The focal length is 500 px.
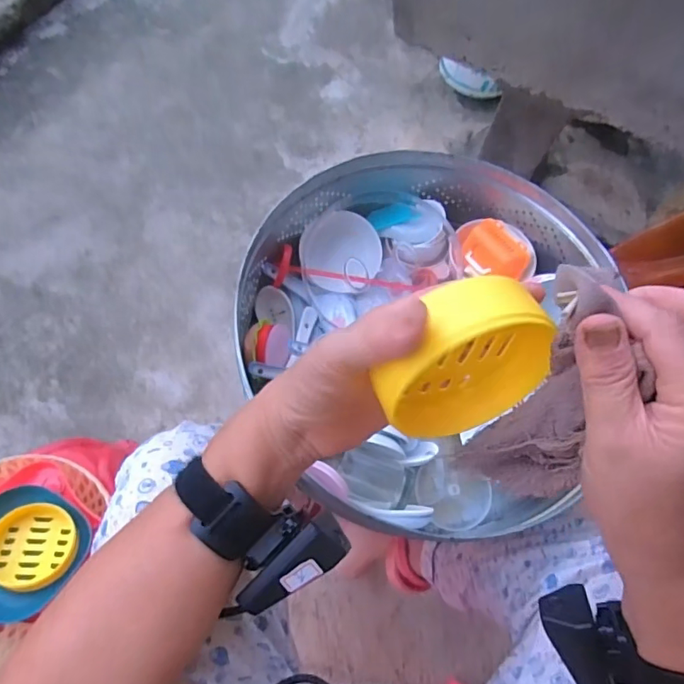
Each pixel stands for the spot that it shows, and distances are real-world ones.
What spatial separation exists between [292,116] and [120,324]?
71.2cm

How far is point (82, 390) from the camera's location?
978mm

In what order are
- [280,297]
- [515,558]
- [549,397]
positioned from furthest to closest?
[280,297], [515,558], [549,397]

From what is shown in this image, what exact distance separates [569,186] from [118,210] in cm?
109.9

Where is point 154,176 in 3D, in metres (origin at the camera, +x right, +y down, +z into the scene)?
(-0.451, -0.399, 1.196)

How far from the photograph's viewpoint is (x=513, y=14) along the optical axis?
2.050ft

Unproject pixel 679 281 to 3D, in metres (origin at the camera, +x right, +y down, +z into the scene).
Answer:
(0.700, -0.125, 1.033)

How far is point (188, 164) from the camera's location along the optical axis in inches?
48.40

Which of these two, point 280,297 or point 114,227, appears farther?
point 114,227

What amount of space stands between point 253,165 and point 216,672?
1.154 meters

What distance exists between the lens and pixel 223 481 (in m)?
0.280

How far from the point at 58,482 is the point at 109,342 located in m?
0.410

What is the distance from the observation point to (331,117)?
4.374ft

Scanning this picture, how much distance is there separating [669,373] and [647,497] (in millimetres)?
56

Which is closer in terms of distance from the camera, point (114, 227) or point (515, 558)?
point (515, 558)

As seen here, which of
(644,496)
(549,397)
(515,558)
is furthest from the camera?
(515,558)

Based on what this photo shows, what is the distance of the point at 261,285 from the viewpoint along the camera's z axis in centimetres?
55.5

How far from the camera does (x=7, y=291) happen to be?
40.98 inches

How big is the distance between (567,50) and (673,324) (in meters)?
0.558

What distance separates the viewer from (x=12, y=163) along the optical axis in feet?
3.861

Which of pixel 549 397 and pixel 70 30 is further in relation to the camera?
pixel 70 30

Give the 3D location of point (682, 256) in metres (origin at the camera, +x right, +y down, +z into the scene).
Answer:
(0.720, -0.182, 1.052)

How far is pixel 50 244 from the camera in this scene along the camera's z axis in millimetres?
1095
